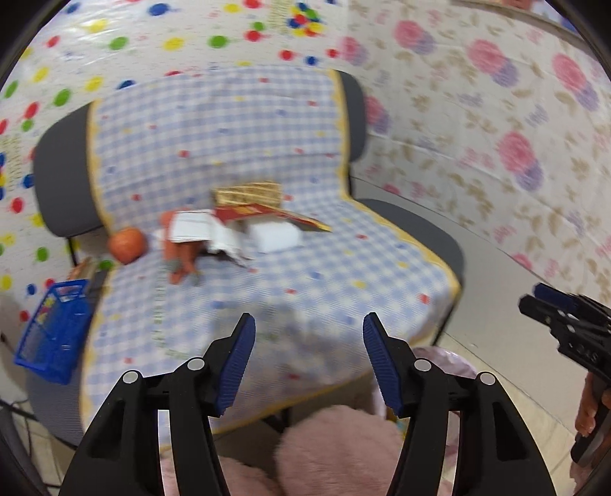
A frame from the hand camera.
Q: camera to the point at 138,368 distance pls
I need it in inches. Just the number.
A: 7.8
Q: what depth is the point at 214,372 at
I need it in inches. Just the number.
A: 2.8
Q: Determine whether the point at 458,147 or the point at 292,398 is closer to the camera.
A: point at 292,398
